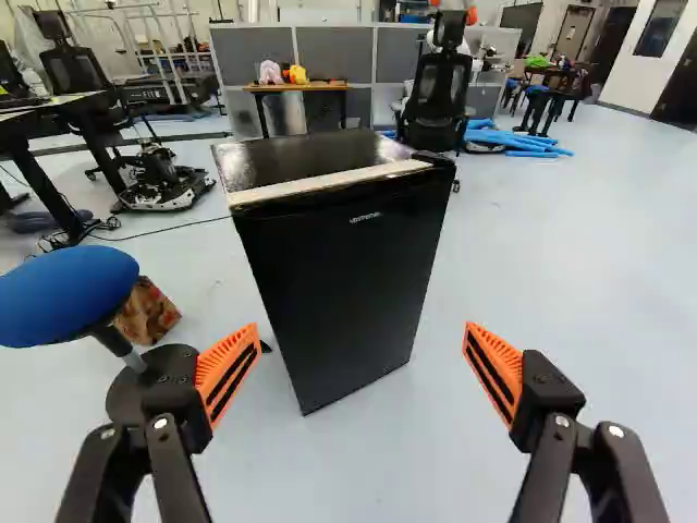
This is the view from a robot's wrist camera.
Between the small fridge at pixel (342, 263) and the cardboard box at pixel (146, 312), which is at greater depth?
cardboard box
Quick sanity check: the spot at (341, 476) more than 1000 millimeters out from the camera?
No
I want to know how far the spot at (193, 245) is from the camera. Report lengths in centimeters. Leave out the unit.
169.8
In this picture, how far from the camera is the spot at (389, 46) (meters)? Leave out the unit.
2.648
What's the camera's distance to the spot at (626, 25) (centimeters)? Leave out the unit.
493.6
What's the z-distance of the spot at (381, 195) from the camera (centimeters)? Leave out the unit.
49.9
